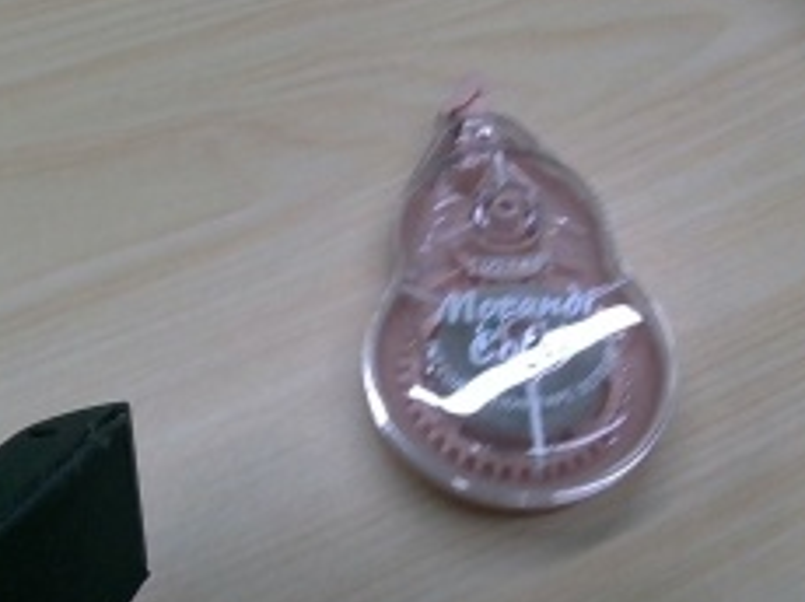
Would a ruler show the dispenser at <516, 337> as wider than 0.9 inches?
Yes.
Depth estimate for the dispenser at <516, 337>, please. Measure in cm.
12.5 centimetres.
